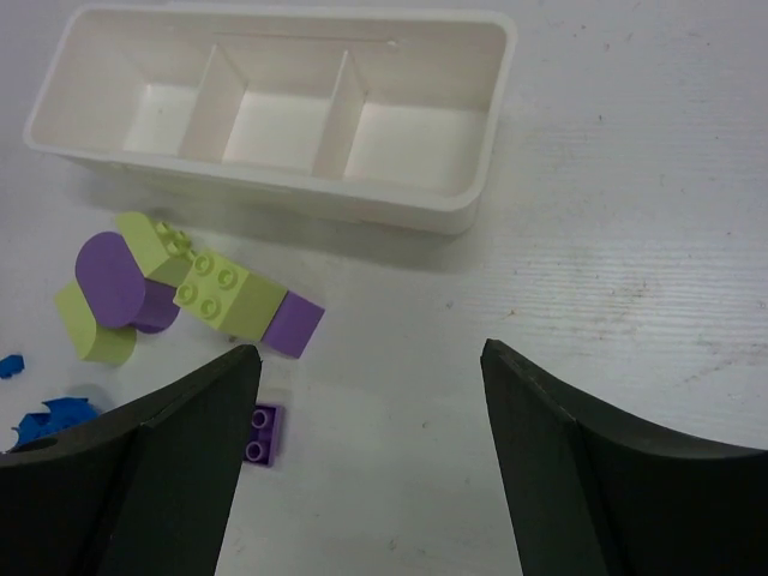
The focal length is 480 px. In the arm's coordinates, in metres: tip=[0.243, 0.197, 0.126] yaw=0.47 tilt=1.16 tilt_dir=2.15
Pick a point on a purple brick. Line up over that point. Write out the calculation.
Purple brick: at (294, 323)
Spot straight below the gripper: (430, 381)
Offset right in the picture ≈ -0.071 m
Offset up in the picture ≈ 0.032 m
Picture right, in the arm's axes = (cos(yaw), sin(yaw)) = (cos(0.47), sin(0.47)) = (0.892, 0.453)
Picture up, in the arm's axes = (-sin(yaw), cos(yaw)) = (-0.453, 0.892)
Move = offset right · picture right + offset up · picture up = -0.071 · (0.892, 0.453) + 0.032 · (-0.453, 0.892) = (-0.078, -0.004) m
Target = tip + move = (0.243, 0.197) + (-0.078, -0.004) = (0.165, 0.193) m
Distance to move = √((-0.078)² + (-0.004)²) = 0.078 m
Lined up to begin with (within 0.02 m)? 0.078 ≥ 0.02, so no
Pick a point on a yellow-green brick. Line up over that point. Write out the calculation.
Yellow-green brick: at (161, 249)
Spot straight below the gripper: (430, 381)
Offset right in the picture ≈ -0.146 m
Offset up in the picture ≈ 0.075 m
Picture right, in the arm's axes = (cos(yaw), sin(yaw)) = (cos(0.47), sin(0.47)) = (0.892, 0.453)
Picture up, in the arm's axes = (-sin(yaw), cos(yaw)) = (-0.453, 0.892)
Move = offset right · picture right + offset up · picture up = -0.146 · (0.892, 0.453) + 0.075 · (-0.453, 0.892) = (-0.164, 0.001) m
Target = tip + move = (0.243, 0.197) + (-0.164, 0.001) = (0.079, 0.198) m
Distance to move = √((-0.164)² + 0.001²) = 0.164 m
Lined up to begin with (within 0.02 m)? 0.164 ≥ 0.02, so no
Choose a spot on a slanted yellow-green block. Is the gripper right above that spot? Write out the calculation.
Slanted yellow-green block: at (97, 342)
Spot straight below the gripper: (430, 381)
Offset right in the picture ≈ -0.186 m
Offset up in the picture ≈ 0.024 m
Picture right, in the arm's axes = (cos(yaw), sin(yaw)) = (cos(0.47), sin(0.47)) = (0.892, 0.453)
Picture up, in the arm's axes = (-sin(yaw), cos(yaw)) = (-0.453, 0.892)
Move = offset right · picture right + offset up · picture up = -0.186 · (0.892, 0.453) + 0.024 · (-0.453, 0.892) = (-0.177, -0.063) m
Target = tip + move = (0.243, 0.197) + (-0.177, -0.063) = (0.066, 0.134) m
Distance to move = √((-0.177)² + (-0.063)²) = 0.188 m
Lined up (within 0.02 m)? 0.188 ≥ 0.02, so no
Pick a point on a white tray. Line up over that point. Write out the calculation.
White tray: at (329, 113)
Spot straight below the gripper: (430, 381)
Offset right in the picture ≈ -0.039 m
Offset up in the picture ≈ 0.135 m
Picture right, in the arm's axes = (cos(yaw), sin(yaw)) = (cos(0.47), sin(0.47)) = (0.892, 0.453)
Picture up, in the arm's axes = (-sin(yaw), cos(yaw)) = (-0.453, 0.892)
Move = offset right · picture right + offset up · picture up = -0.039 · (0.892, 0.453) + 0.135 · (-0.453, 0.892) = (-0.096, 0.103) m
Target = tip + move = (0.243, 0.197) + (-0.096, 0.103) = (0.147, 0.300) m
Distance to move = √((-0.096)² + 0.103²) = 0.141 m
Lined up to begin with (within 0.02 m)? 0.141 ≥ 0.02, so no
